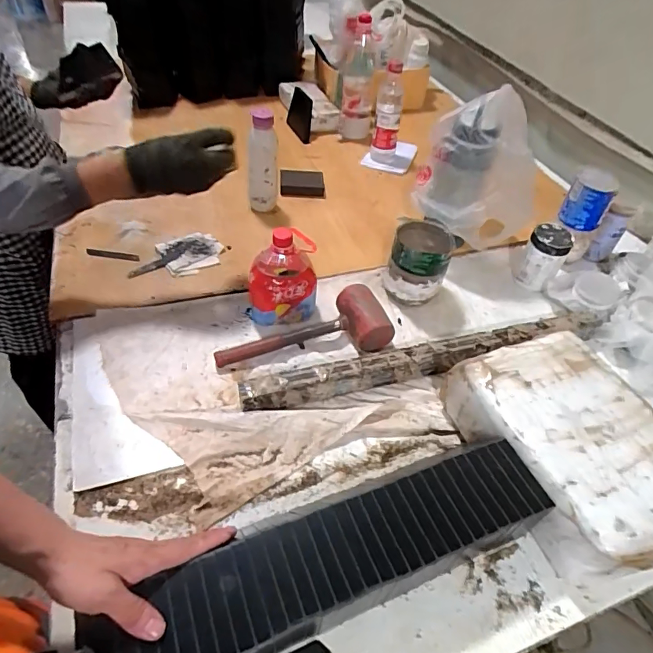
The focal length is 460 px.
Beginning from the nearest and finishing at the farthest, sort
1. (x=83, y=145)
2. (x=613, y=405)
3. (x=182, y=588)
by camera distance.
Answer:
1. (x=182, y=588)
2. (x=613, y=405)
3. (x=83, y=145)

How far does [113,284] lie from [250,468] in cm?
40.5

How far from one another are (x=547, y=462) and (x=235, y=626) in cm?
36.1

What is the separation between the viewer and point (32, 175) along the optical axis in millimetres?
598

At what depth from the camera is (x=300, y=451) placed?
0.60 metres

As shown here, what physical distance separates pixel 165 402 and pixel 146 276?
0.26 meters

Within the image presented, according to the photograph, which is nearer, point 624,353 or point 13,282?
point 624,353

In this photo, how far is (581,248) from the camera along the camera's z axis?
2.894 feet

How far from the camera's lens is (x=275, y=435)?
609 millimetres

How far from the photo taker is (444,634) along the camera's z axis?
0.48 meters

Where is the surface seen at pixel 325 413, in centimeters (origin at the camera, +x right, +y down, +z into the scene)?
(-0.1, 12.1, 63.5)

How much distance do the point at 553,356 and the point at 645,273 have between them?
1.072 feet

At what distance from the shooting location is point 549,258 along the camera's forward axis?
0.81 meters

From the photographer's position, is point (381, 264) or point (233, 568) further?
point (381, 264)

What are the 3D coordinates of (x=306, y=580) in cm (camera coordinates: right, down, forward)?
(-1.9, 23.5, 42.3)

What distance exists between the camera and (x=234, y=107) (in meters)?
1.22

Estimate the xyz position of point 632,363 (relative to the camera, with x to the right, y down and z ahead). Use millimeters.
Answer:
(498, 60, 744)

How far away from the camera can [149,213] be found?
909mm

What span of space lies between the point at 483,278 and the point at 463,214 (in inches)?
5.89

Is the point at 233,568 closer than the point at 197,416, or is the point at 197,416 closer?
the point at 233,568

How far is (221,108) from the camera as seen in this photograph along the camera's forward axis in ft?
3.97

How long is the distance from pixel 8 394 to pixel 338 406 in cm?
138.6

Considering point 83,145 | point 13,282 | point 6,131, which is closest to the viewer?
point 6,131
